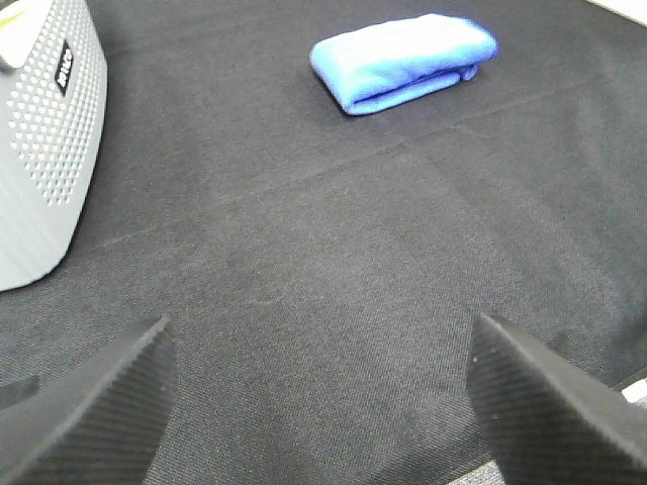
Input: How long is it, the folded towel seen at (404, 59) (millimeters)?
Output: 189 millimeters
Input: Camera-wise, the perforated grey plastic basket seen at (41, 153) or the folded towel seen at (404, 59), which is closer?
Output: The perforated grey plastic basket
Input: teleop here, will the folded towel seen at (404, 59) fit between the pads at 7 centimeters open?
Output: No
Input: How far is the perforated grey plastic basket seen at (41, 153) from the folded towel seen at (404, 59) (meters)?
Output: 0.354 meters
